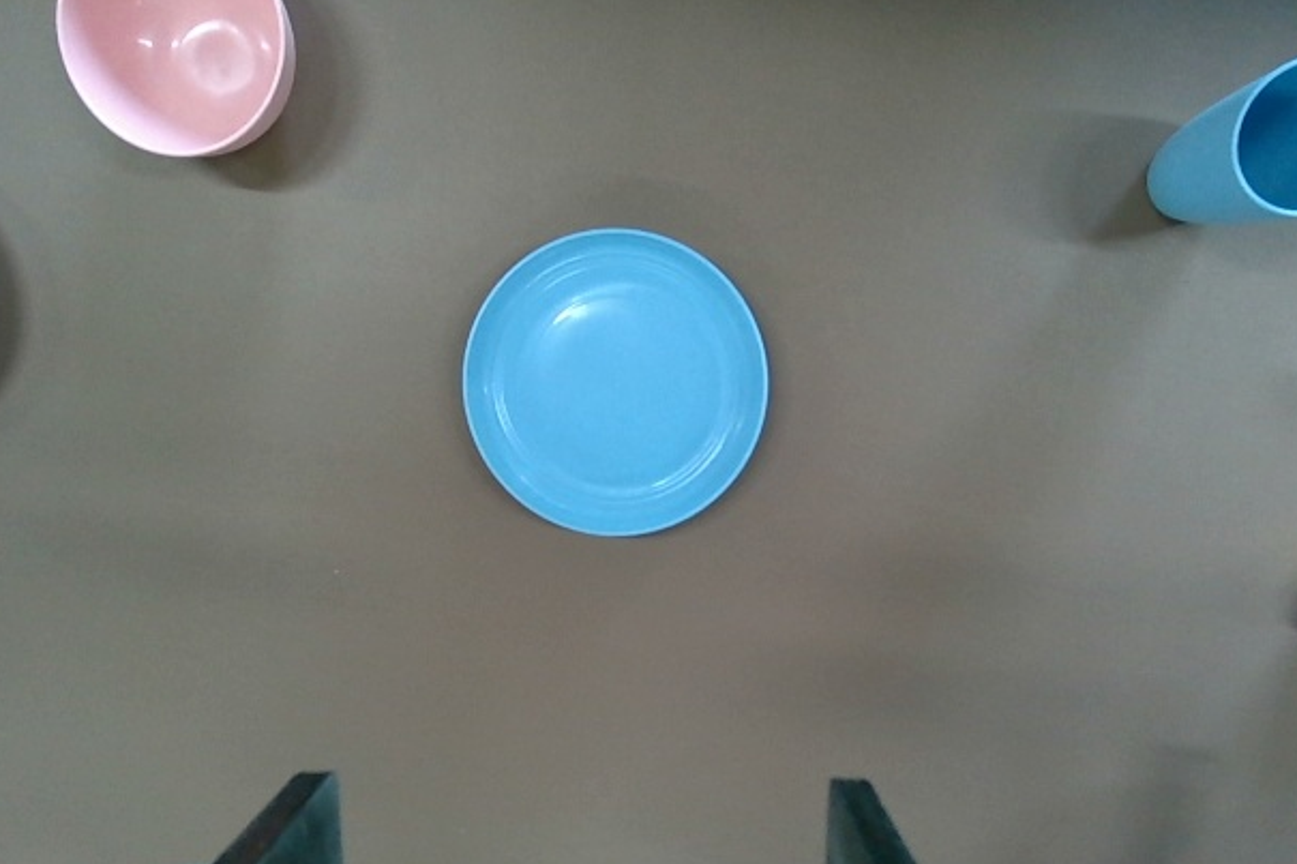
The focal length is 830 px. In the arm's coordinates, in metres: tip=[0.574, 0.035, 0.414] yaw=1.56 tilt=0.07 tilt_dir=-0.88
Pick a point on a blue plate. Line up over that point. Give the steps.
Blue plate: at (616, 382)
Where the gripper would land: (654, 489)
Gap right in the picture: about -0.025 m
Gap up in the picture: about 0.073 m
Picture right, in the arm's axes = (cos(yaw), sin(yaw)) = (cos(1.56), sin(1.56)) = (0.011, 1.000)
Picture up, in the arm's axes = (-sin(yaw), cos(yaw)) = (-1.000, 0.011)
Move = gap right * picture right + gap up * picture up = -0.025 * (0.011, 1.000) + 0.073 * (-1.000, 0.011) = (-0.073, -0.024) m
Goal = tip + move = (0.574, 0.035) + (-0.073, -0.024) = (0.501, 0.011) m
Distance to move = sqrt((-0.073)^2 + (-0.024)^2) = 0.077 m
Lined up to begin with (within 0.02 m)? 0.077 >= 0.02, so no
